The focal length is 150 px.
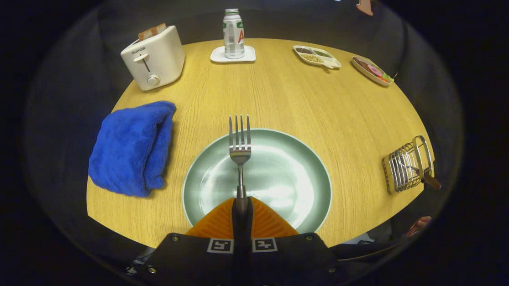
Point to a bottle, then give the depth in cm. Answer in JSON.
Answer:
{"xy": [234, 33], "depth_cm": 27.7}

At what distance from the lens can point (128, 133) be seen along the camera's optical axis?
0.153 metres

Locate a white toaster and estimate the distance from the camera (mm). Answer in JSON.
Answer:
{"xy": [153, 58], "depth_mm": 205}

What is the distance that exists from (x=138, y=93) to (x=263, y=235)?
0.422 meters

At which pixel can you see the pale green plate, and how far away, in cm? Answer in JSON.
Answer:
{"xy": [303, 176], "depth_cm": 19.7}

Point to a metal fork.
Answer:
(240,147)

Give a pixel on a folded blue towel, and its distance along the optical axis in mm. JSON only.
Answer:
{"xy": [133, 147], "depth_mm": 144}

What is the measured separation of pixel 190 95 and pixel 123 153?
0.644ft

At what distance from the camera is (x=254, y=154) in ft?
0.693

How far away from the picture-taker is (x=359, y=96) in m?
0.315

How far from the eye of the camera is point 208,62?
35.1cm

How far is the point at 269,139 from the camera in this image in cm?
21.4

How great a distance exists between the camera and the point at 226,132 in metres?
0.236

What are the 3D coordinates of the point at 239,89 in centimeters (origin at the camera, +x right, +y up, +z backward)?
(-3.0, 12.8, -29.3)

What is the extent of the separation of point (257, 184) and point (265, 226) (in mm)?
105

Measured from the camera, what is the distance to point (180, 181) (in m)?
0.190

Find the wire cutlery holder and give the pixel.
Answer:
[404,168]

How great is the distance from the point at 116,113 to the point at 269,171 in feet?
0.892

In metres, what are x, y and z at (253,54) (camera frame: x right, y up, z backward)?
(0.003, 0.301, -0.371)

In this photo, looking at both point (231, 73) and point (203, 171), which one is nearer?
point (203, 171)

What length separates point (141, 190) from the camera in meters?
0.142

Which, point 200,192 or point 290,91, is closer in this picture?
point 200,192
